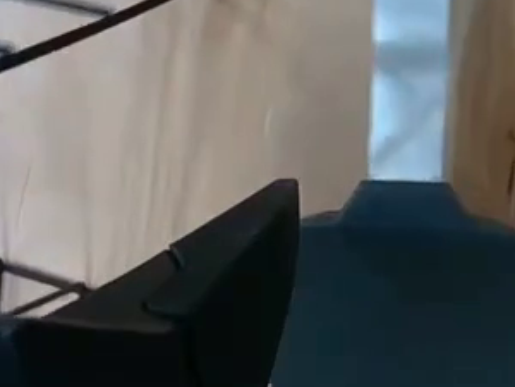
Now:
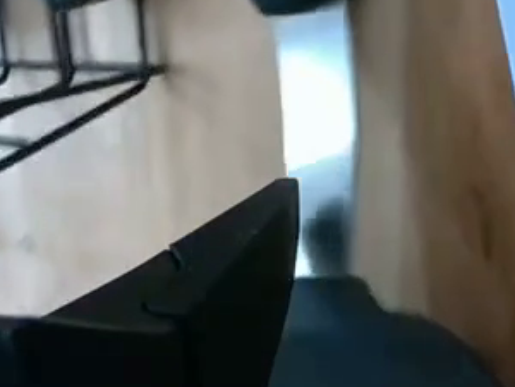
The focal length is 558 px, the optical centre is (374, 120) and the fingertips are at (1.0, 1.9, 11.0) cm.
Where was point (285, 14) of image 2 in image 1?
out of view
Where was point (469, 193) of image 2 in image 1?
[509, 132]
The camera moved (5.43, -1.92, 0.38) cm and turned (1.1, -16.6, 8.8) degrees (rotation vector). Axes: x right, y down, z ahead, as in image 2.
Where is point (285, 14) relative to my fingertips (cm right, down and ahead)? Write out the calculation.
Match in image 1: out of view, so can't triangulate
Depth by eye ≈ 12.4 cm
Right of the camera = (x − centre x) × depth ÷ focal length = (285 − 374) × 12.4 ÷ 558 = -2.0 cm
Down from the camera = (y − centre y) × depth ÷ focal length = (14 − 120) × 12.4 ÷ 558 = -2.4 cm
Offset = (right, down, depth) − fingertips = (-2.0, -2.4, 12.4) − (1.0, 1.9, 11.0) = (-3.0, -4.3, 1.4) cm
Between the fingers? no
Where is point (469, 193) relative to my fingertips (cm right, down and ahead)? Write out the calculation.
Match in image 1: (509, 132)
Lens distortion: small
With the camera's turn undone = (509, 132) rotated by (-1.1, 16.6, -8.8) degrees = (699, 108)
Disparity in x = 699 − 469 = 230 px
Pixels from centre = 699 − 374 = 325 px
Depth = (focal length × move right − pixels from centre × move ahead) ÷ disparity = (558 × 5.43 − 325 × 0.38) ÷ 230 = (3029.94 − 123.5) ÷ 230 = 2906.44 ÷ 230 = 12.6 cm
Right of the camera = (x − centre x) × depth ÷ focal length = (469 − 374) × 12.6 ÷ 558 = 2.1 cm
Down from the camera = (y − centre y) × depth ÷ focal length = (193 − 120) × 12.6 ÷ 558 = 1.6 cm
Offset = (right, down, depth) − fingertips = (2.1, 1.6, 12.6) − (1.0, 1.9, 11.0) = (1.1, -0.3, 1.6) cm
Between the fingers? no
